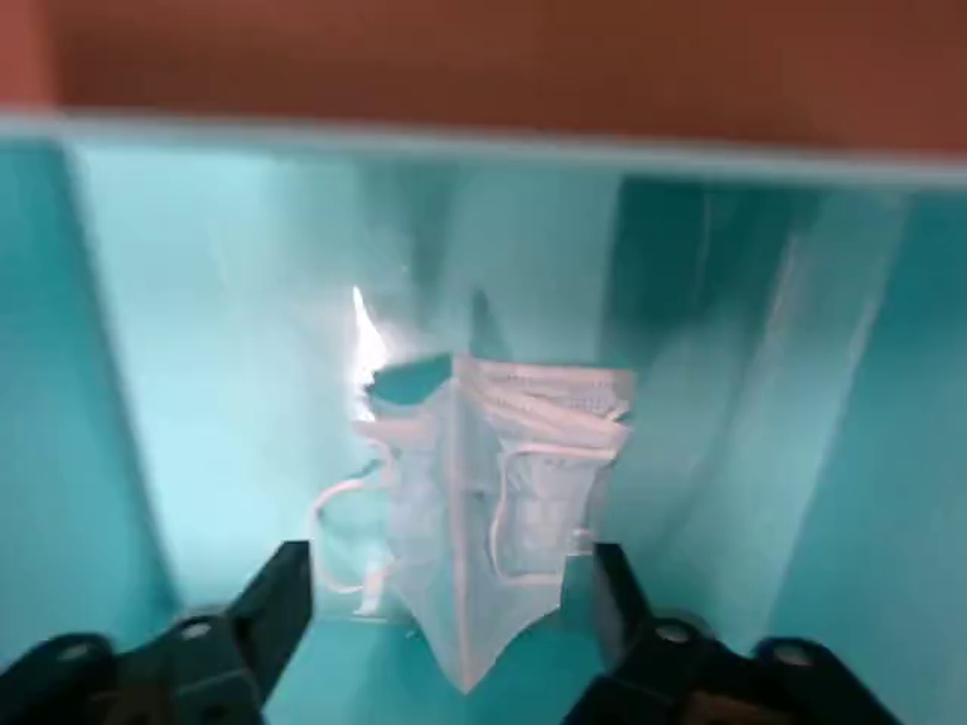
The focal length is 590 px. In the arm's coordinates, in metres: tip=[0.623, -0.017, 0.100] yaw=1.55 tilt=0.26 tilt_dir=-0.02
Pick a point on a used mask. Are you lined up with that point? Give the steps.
Used mask: pixel (491, 515)
Going straight down, the gripper lands at: (468, 411)
Gap right in the picture: about 0.009 m
Gap up in the picture: about -0.046 m
Picture right, in the arm's axes = (cos(yaw), sin(yaw)) = (cos(1.55), sin(1.55)) = (0.021, 1.000)
Picture up, in the arm's axes = (-sin(yaw), cos(yaw)) = (-1.000, 0.021)
Move = gap right * picture right + gap up * picture up = 0.009 * (0.021, 1.000) + (-0.046) * (-1.000, 0.021) = (0.046, 0.008) m
Goal = tip + move = (0.623, -0.017) + (0.046, 0.008) = (0.669, -0.009) m
Length of the move = sqrt(0.046^2 + 0.008^2) = 0.047 m
Lined up (within 0.02 m)? 0.047 >= 0.02, so no
